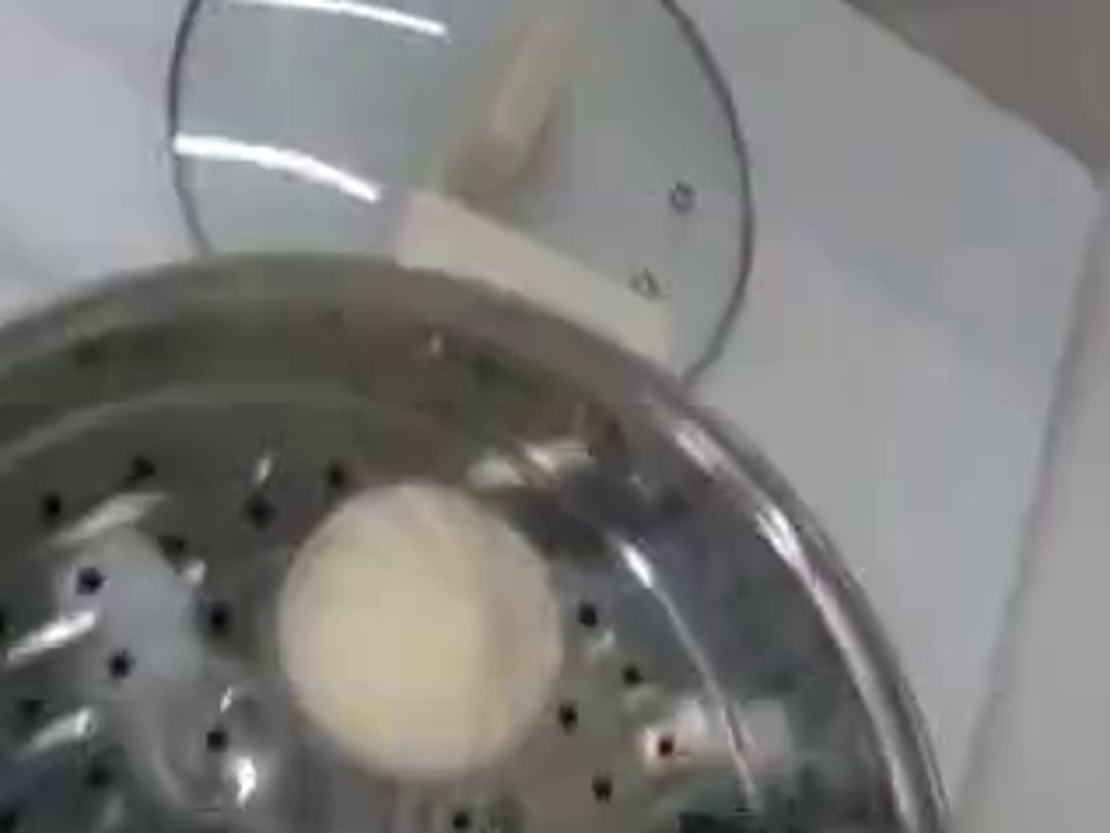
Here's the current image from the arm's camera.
Question: width of the bun? No need to be exact.
Answer: approx. 7 cm

